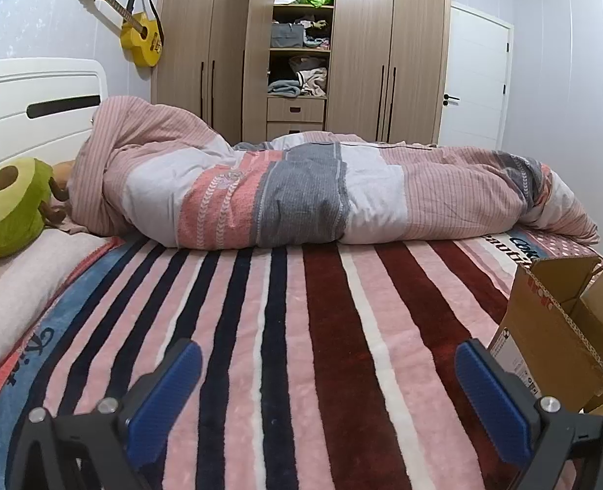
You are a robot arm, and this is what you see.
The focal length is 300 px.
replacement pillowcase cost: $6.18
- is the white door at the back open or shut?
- the white door looks shut.
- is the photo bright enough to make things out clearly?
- yes, it's well lit
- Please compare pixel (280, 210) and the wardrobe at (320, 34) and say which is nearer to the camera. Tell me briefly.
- The closer one is pixel (280, 210).
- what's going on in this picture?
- a two-fingered gripper is held over a bed with a striped sheet and a bunched-up quilt, with a cardboard box on the right and bedroom furniture behind.
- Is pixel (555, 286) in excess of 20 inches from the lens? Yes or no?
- No.
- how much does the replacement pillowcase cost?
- $6.18
